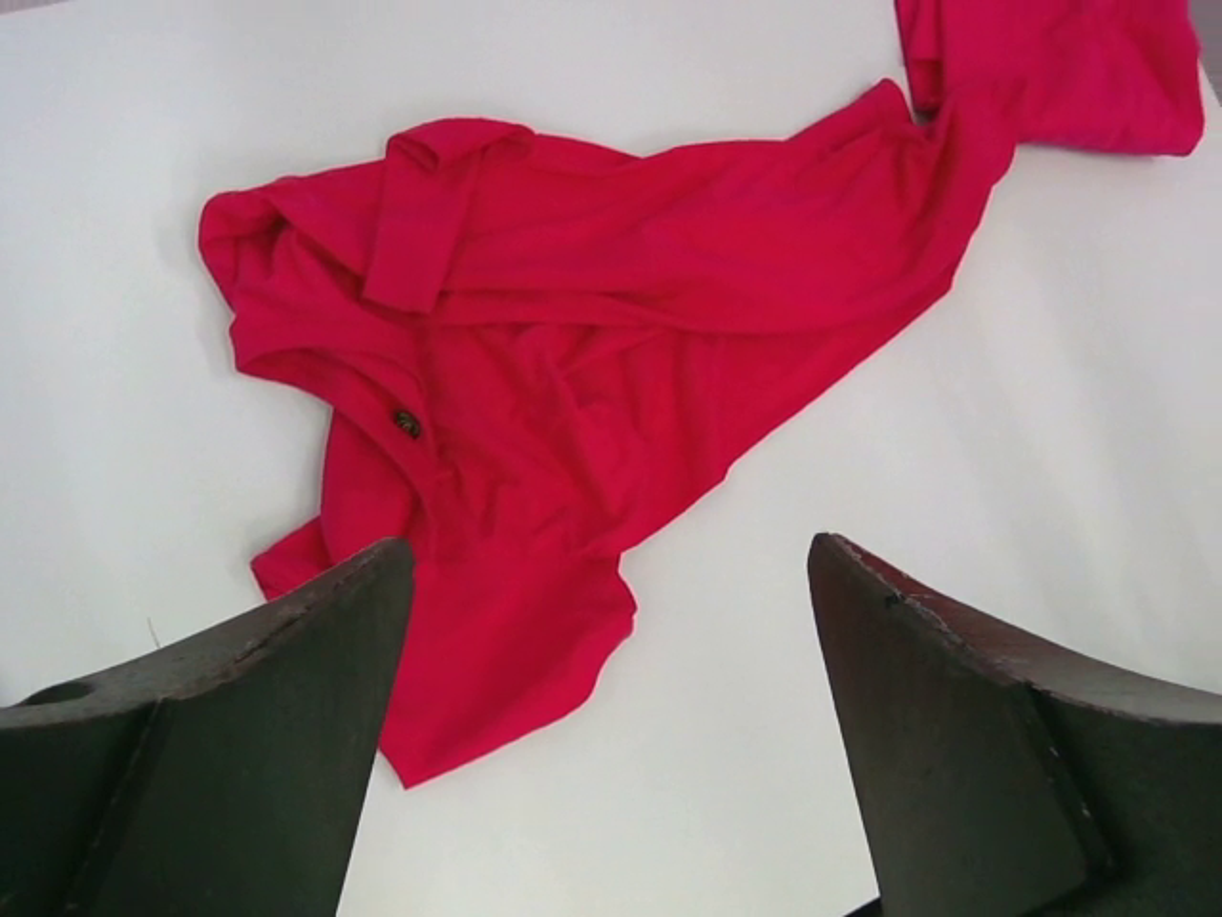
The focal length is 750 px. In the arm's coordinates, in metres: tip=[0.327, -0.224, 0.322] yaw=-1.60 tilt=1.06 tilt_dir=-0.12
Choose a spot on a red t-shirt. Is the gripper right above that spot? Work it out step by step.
Red t-shirt: pixel (548, 333)
Spot straight below the gripper: (532, 579)
Error right in the image ≈ 0.008 m
Error up in the image ≈ 0.148 m
Image right, in the arm's axes = (cos(yaw), sin(yaw)) = (cos(-1.60), sin(-1.60)) = (-0.029, -1.000)
Image up, in the arm's axes = (-sin(yaw), cos(yaw)) = (1.000, -0.029)
Move = error right * image right + error up * image up = 0.008 * (-0.029, -1.000) + 0.148 * (1.000, -0.029) = (0.148, -0.012) m
Target = tip + move = (0.327, -0.224) + (0.148, -0.012) = (0.475, -0.236) m
Distance to move = sqrt(0.148^2 + (-0.012)^2) = 0.148 m
Lined up (within 0.02 m)? 0.148 >= 0.02, so no
